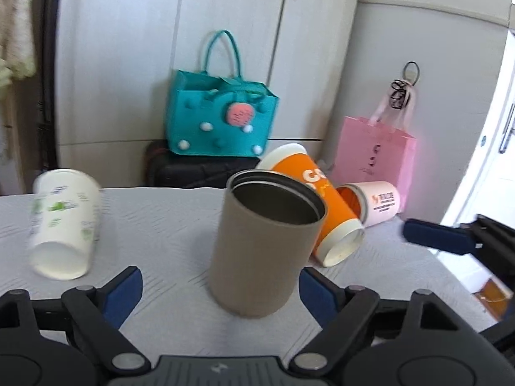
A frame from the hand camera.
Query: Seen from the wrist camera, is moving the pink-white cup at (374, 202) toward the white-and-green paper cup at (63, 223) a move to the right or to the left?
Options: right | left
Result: left
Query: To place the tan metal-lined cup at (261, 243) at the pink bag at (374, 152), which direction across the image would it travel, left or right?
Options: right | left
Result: right
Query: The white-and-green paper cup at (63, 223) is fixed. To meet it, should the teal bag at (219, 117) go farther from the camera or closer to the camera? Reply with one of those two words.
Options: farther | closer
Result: closer
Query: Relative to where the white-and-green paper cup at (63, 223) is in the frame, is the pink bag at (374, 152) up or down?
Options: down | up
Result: up
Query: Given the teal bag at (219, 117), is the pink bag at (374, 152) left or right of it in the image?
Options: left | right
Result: right
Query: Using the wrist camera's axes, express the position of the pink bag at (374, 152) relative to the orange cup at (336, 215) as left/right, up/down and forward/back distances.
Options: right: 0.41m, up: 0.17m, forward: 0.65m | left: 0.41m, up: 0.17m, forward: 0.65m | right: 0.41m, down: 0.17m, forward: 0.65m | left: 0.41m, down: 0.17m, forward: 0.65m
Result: right: 0.41m, up: 0.17m, forward: 0.65m
